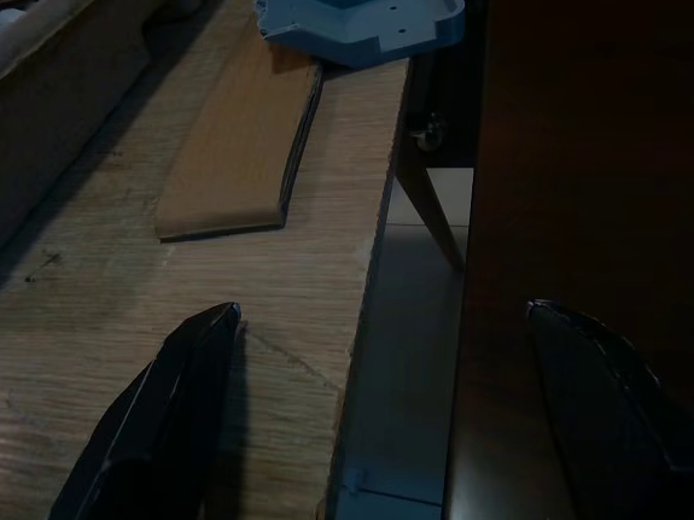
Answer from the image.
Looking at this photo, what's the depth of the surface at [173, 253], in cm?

13.7

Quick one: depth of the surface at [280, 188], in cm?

13.4

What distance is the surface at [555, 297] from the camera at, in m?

0.119

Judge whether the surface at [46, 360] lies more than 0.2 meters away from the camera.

No

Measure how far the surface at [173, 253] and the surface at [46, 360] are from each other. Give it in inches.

1.6

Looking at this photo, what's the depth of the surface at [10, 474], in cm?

10.2

